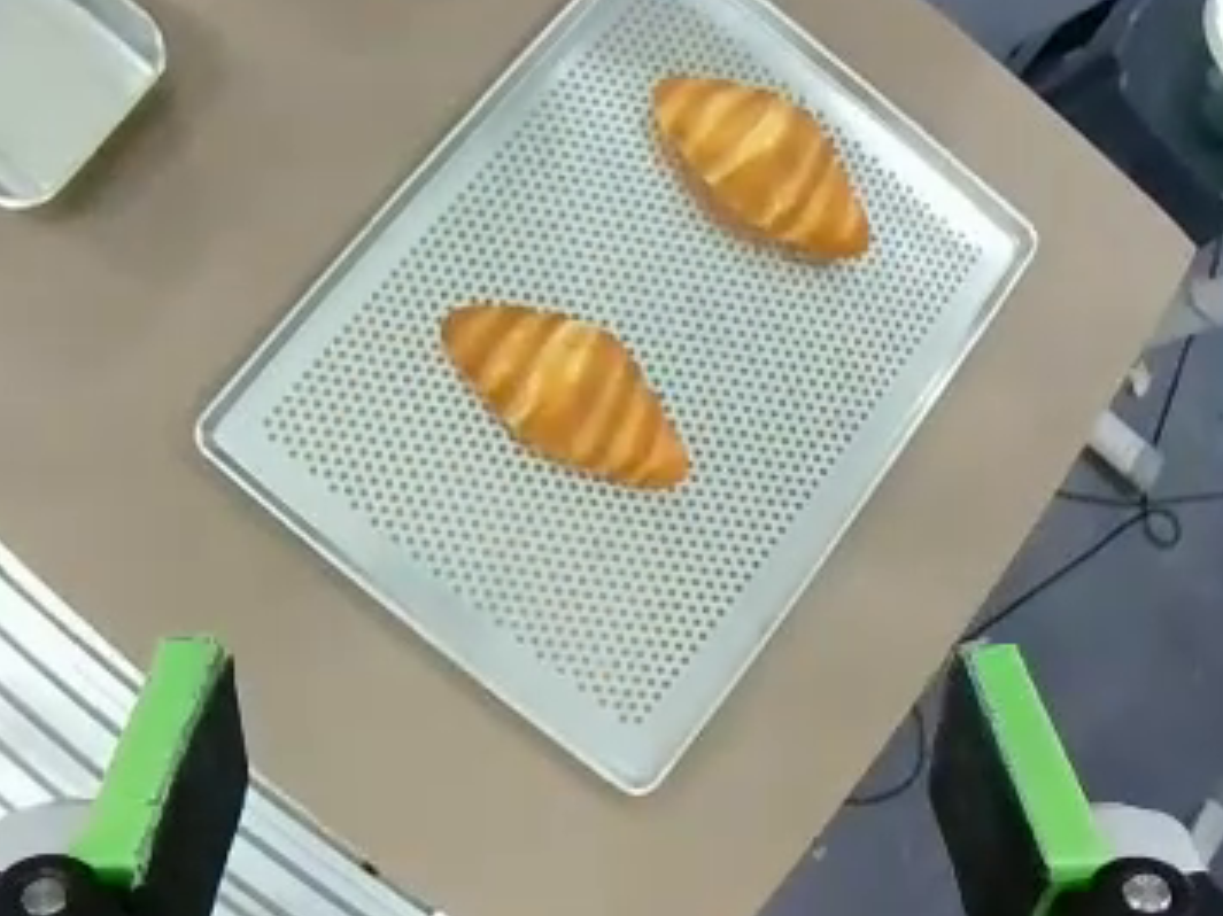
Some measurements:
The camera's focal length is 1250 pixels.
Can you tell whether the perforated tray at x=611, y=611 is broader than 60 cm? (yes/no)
No.
